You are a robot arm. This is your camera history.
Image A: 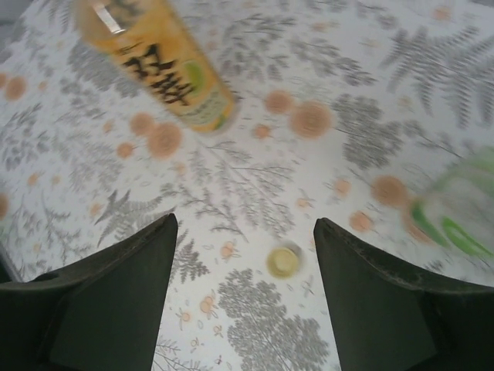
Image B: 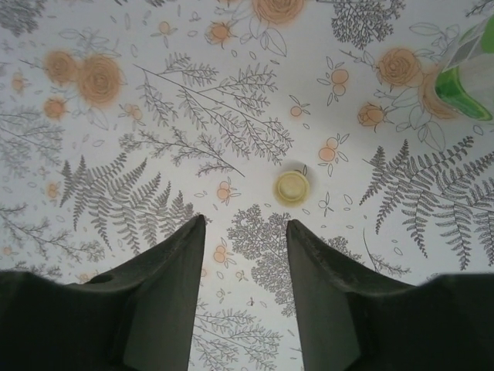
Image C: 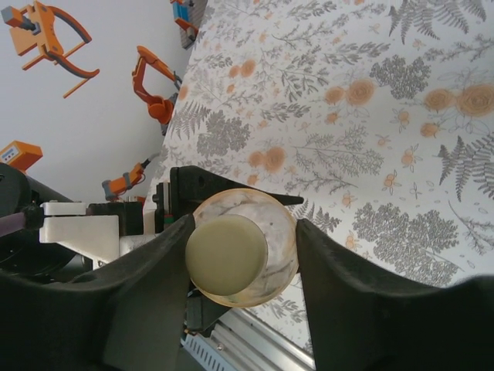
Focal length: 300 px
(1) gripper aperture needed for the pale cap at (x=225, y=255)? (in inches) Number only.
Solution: 1.2
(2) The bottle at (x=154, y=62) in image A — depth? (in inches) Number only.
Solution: 8.5
